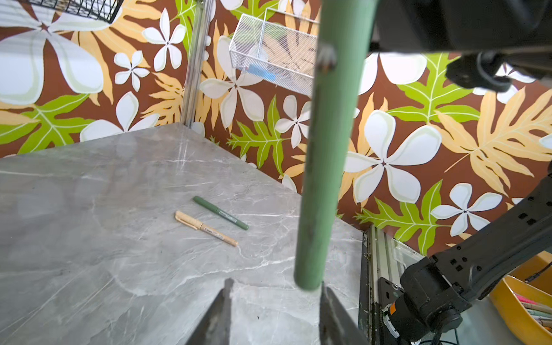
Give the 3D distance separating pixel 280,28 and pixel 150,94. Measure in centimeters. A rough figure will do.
41cm
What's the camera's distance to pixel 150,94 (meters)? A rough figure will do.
0.63m
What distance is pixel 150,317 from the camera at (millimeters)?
285mm
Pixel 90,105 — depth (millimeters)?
503mm
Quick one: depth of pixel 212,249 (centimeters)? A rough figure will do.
41cm
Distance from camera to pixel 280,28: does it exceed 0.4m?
yes
